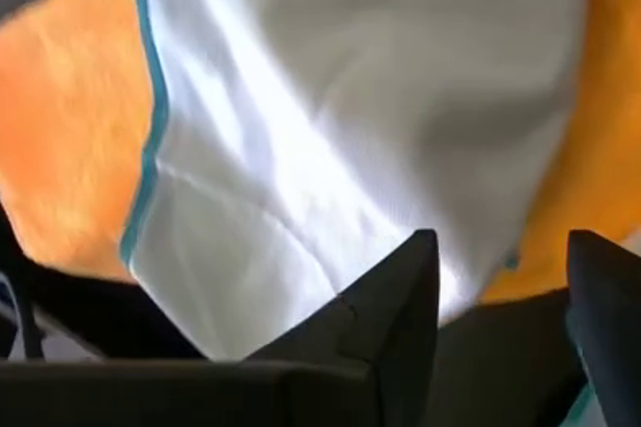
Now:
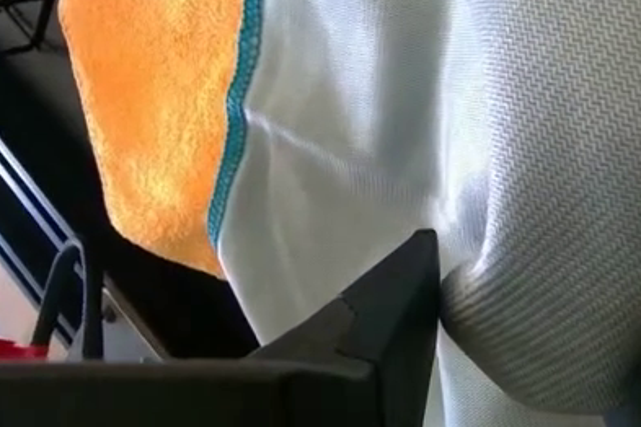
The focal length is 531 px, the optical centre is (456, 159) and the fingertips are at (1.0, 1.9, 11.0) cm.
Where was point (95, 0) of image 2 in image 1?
out of view
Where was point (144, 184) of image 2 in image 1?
[52, 217]
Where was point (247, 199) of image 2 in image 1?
[158, 225]
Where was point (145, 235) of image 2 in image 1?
[59, 257]
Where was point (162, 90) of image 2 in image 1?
[60, 144]
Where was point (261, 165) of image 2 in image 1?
[168, 200]
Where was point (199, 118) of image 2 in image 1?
[97, 161]
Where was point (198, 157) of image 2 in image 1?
[100, 192]
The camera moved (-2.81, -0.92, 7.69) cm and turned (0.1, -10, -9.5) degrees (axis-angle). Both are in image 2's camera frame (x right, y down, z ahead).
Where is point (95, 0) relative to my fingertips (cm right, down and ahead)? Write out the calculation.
Same point in image 1: out of view, so can't triangulate
Estimated depth ≈ 18.4 cm
Right of the camera ≈ -12.7 cm
Down from the camera ≈ -5.6 cm
Offset = (right, down, depth) - fingertips = (-12.7, -5.6, 18.4) - (1.0, 1.9, 11.0) = (-13.7, -7.5, 7.4) cm
Is that point where the fingertips would close? no
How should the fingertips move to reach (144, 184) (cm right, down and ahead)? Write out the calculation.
Same point in image 1: (52, 217)
Lens distortion: small, but there's too little parallax to triangulate reliably
Estimated depth ≈ 18.8 cm
Right of the camera ≈ -11.2 cm
Down from the camera ≈ 0.9 cm
Offset = (right, down, depth) - fingertips = (-11.2, 0.9, 18.8) - (1.0, 1.9, 11.0) = (-12.2, -1.0, 7.8) cm
Is that point where the fingertips would close? no
